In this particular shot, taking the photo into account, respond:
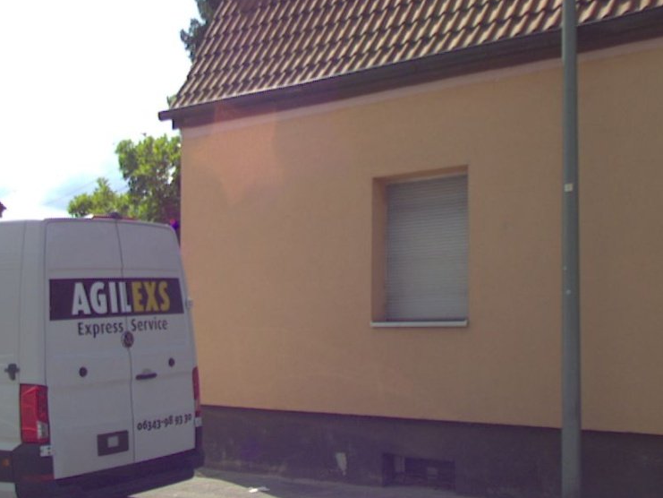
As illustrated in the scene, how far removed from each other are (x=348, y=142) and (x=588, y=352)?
125 inches

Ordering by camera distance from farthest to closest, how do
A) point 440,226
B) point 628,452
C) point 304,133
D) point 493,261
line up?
1. point 304,133
2. point 440,226
3. point 493,261
4. point 628,452

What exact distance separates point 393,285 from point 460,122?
5.60ft

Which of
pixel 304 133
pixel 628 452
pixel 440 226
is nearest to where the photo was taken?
pixel 628 452

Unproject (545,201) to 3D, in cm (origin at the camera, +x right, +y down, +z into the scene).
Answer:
(183, -39, 822)

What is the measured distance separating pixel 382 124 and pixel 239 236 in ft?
6.72

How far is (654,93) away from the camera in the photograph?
25.8ft

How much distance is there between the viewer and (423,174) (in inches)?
352

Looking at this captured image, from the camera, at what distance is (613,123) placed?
7.97 meters

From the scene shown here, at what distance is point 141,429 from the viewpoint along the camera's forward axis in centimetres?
708

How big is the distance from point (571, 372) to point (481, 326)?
1.05 m

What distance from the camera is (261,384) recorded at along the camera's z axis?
968 centimetres

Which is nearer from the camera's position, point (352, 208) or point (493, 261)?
point (493, 261)

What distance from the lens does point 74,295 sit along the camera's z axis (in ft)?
21.7

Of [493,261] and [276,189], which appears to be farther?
[276,189]

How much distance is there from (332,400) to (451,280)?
1.68m

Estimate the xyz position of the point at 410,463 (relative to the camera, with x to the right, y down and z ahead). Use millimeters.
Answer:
(777, 2107, 9088)

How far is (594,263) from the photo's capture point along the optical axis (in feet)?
26.0

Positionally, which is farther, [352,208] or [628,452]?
[352,208]

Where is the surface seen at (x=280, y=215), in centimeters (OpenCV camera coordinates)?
(-57, -35, 977)

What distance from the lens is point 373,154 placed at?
9.21 m

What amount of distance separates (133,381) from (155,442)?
1.88 feet

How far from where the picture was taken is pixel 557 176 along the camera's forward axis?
323 inches
